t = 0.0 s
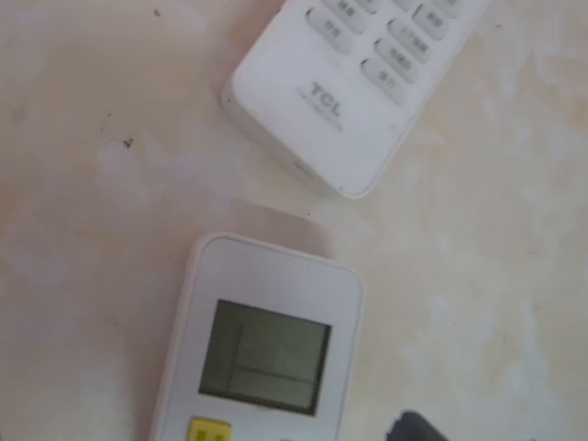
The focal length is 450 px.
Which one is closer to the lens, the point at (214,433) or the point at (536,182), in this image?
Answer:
the point at (214,433)
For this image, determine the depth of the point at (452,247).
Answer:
0.180 m
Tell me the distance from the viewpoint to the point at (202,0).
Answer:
0.142 m
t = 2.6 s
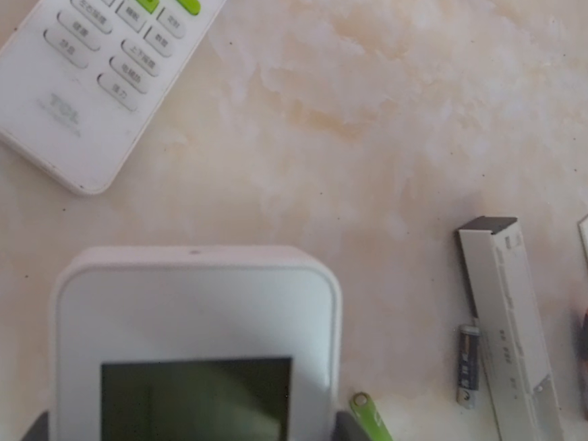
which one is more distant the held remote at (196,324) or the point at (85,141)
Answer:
the point at (85,141)
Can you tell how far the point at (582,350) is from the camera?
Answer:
0.380 m
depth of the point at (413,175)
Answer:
0.278 m
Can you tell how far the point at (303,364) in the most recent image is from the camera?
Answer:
0.090 m
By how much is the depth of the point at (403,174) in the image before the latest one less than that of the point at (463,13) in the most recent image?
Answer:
0.138 m
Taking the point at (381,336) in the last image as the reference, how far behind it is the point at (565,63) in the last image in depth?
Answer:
0.123 m
